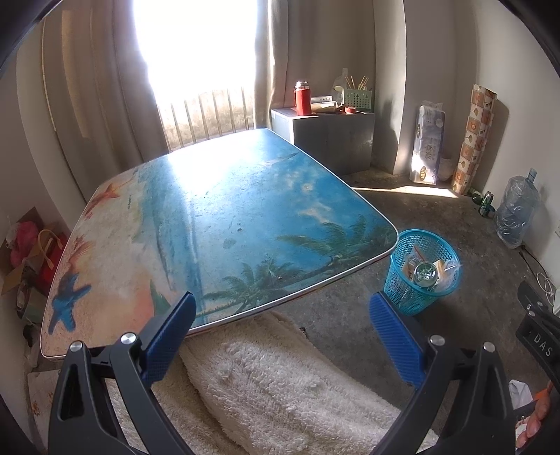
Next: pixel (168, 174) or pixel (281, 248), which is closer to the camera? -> Going with pixel (281, 248).
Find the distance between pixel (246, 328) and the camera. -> 19.9 cm from the camera.
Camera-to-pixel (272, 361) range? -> Around 17.9 cm.
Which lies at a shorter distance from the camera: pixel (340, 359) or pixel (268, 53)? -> The closer one is pixel (340, 359).
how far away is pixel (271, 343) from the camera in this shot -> Depth: 19.3 cm.
